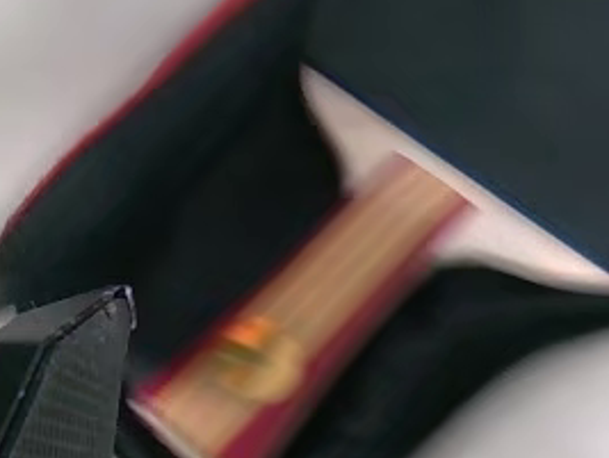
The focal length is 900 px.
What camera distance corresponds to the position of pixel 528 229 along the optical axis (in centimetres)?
24.9

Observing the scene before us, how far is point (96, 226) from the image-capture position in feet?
0.729

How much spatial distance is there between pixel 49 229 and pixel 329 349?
0.075 meters

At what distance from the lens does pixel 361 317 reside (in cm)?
22.9

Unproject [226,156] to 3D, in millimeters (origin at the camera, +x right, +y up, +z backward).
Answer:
(-21, 20, -247)

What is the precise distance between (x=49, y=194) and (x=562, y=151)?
0.143 metres

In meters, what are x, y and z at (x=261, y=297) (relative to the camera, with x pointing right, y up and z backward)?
(-0.011, -0.017, -0.228)

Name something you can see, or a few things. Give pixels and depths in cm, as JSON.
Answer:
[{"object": "table tennis paddle", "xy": [582, 55], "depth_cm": 27.9}, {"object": "wooden handle", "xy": [304, 292], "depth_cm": 23.1}]

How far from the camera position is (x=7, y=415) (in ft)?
0.232

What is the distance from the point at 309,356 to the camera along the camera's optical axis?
0.730 ft

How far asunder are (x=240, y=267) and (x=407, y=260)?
4.4 centimetres

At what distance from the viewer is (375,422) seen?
0.712ft

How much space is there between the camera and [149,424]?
0.211 m

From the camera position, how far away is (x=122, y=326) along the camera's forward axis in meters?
0.104

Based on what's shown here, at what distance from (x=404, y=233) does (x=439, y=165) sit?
0.026m
